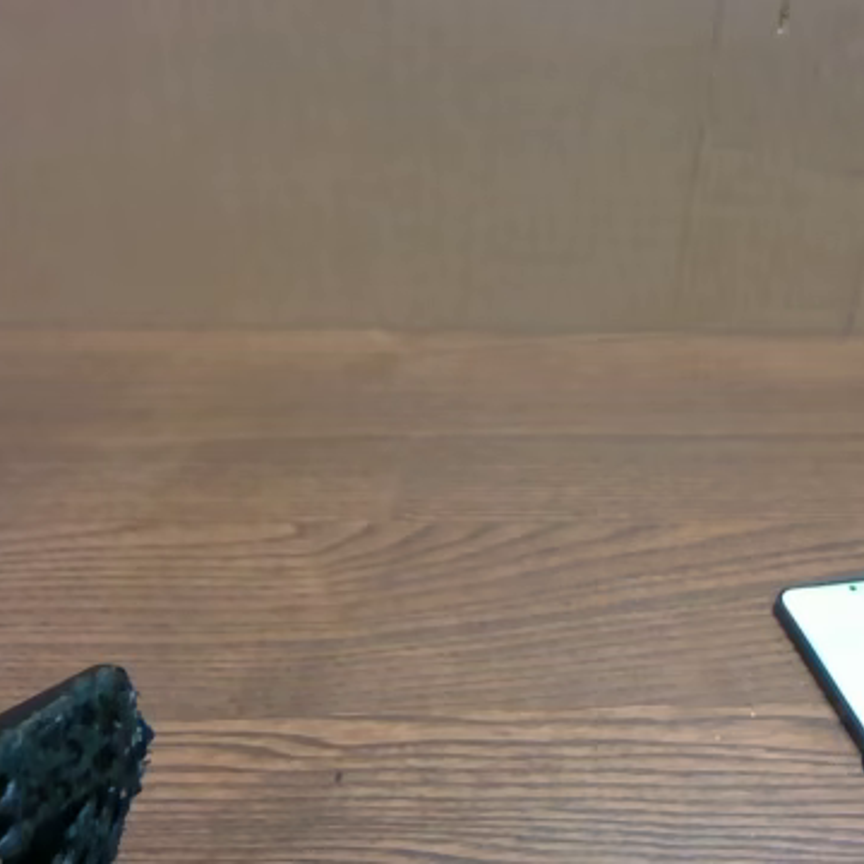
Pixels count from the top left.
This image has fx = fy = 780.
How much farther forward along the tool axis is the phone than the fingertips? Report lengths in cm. 19.7
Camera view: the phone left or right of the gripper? right
